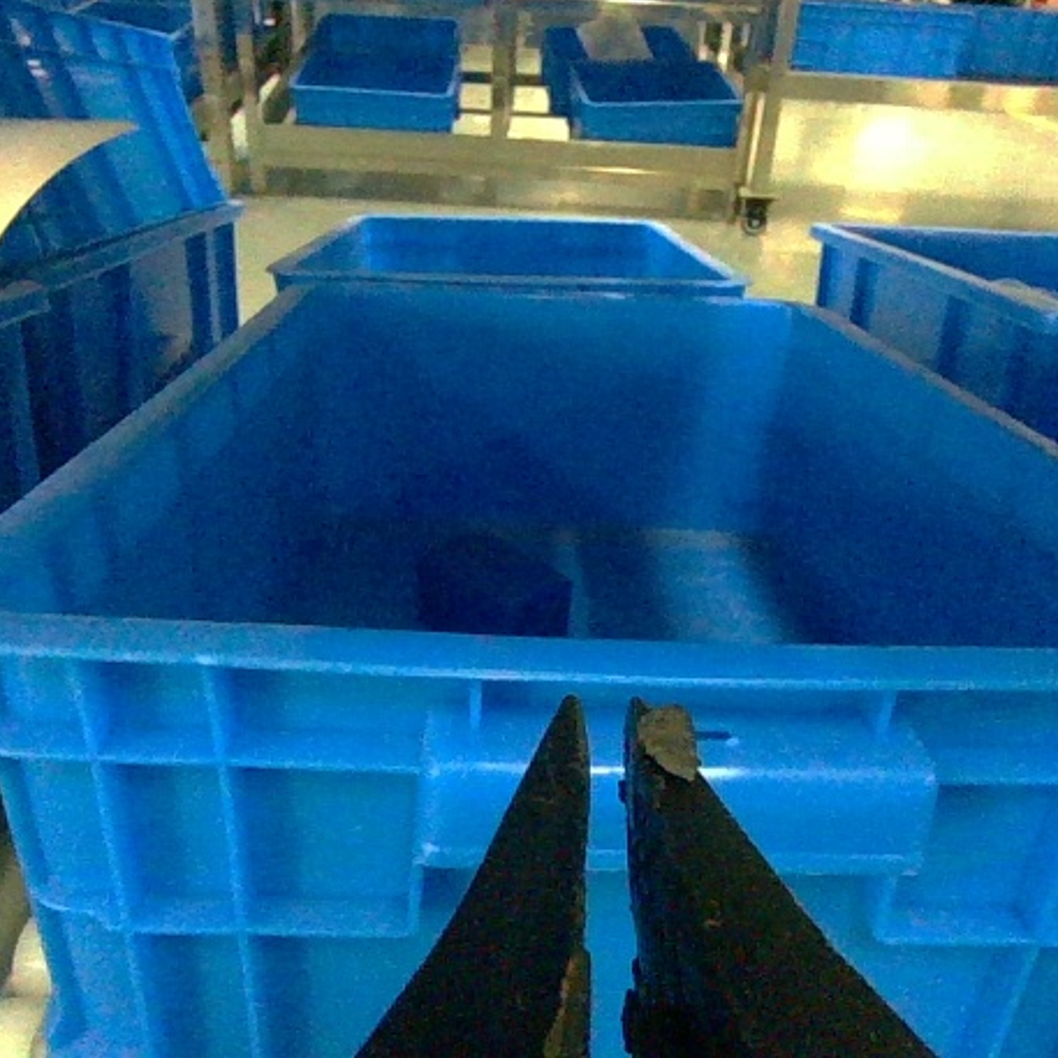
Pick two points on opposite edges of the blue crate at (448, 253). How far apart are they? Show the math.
Actual size ≈ 32.4 cm
Edge pixels: (297, 251), (712, 257)
Size in pixels = √((712 − 297)² + (257 − 251)²) = 415 px
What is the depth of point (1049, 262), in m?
1.003
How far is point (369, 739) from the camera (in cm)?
19.0
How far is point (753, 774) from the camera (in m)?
0.183
